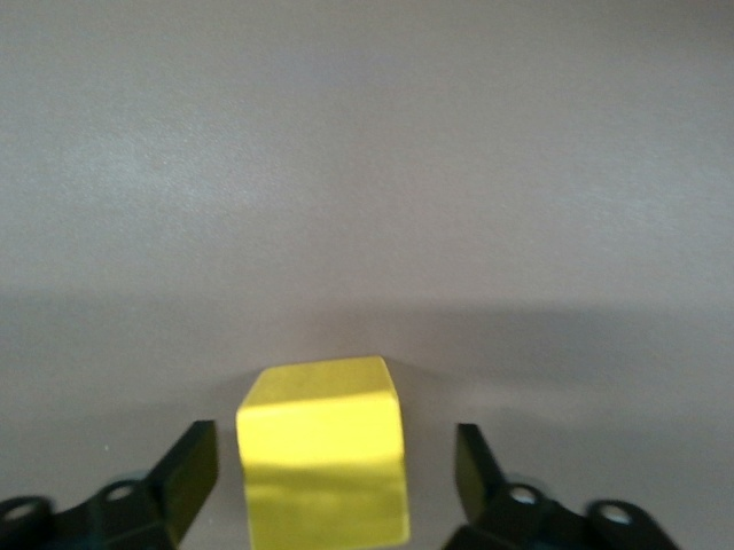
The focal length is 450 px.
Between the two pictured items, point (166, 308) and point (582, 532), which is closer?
point (582, 532)

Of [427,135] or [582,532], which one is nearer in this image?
[582,532]

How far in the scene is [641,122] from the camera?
176mm

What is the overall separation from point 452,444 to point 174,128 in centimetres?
16.8

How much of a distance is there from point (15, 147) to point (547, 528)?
8.63 inches

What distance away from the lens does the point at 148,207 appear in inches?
6.82

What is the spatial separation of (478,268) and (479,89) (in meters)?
0.070

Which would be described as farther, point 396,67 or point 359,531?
point 396,67

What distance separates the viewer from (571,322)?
0.180 m

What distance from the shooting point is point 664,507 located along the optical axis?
186mm

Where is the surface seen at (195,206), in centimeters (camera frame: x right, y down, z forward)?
(-6.8, -2.7, 17.4)

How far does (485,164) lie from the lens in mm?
175

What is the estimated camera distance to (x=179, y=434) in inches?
7.07

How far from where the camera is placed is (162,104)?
171 millimetres

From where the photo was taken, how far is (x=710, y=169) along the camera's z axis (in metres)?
0.177

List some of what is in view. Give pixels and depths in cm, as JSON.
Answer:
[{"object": "block", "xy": [323, 441], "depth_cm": 13.2}]

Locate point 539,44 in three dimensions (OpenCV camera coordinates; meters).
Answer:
(0.067, -0.091, 0.173)
